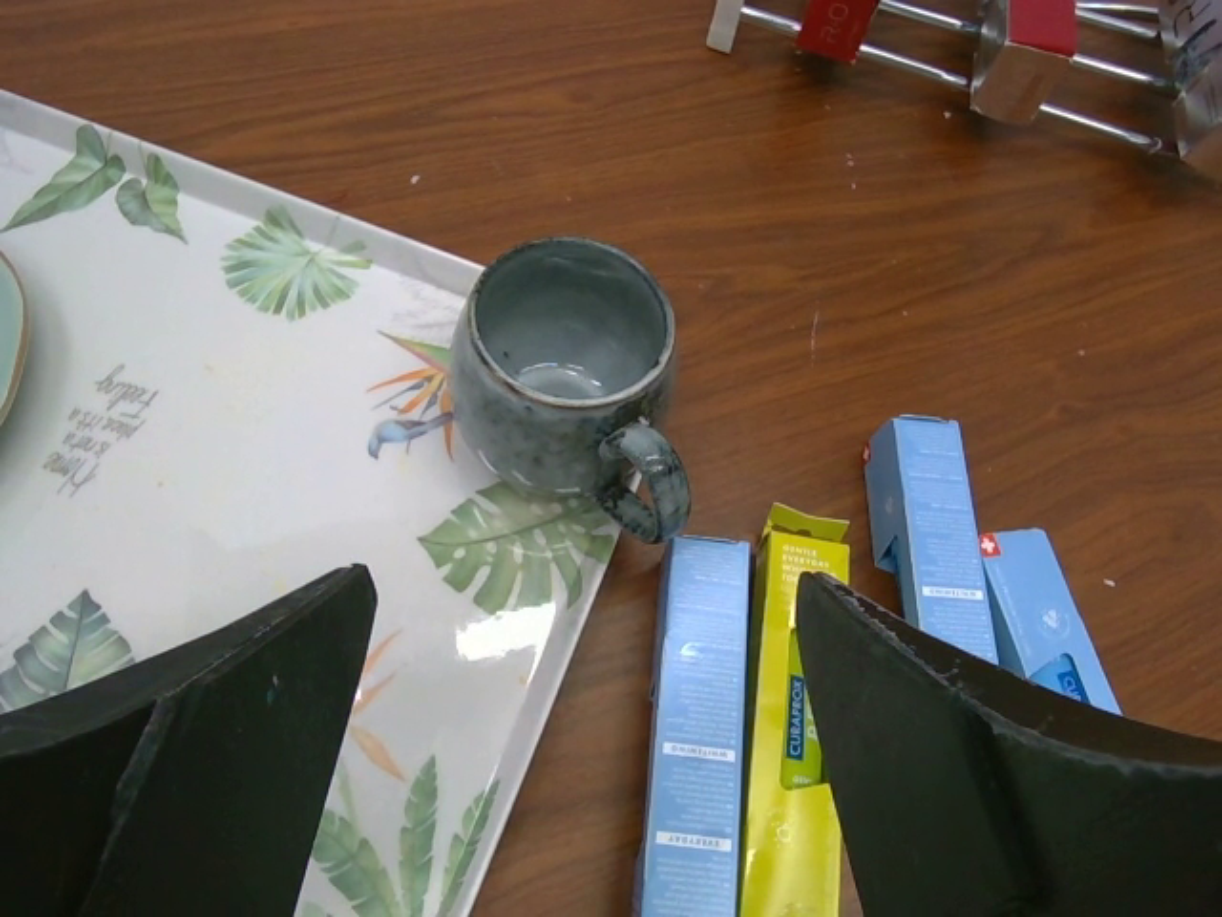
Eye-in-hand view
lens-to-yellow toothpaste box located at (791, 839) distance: 27 centimetres.
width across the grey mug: 9 centimetres.
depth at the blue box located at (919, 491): 33 centimetres.
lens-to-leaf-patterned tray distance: 34 centimetres.
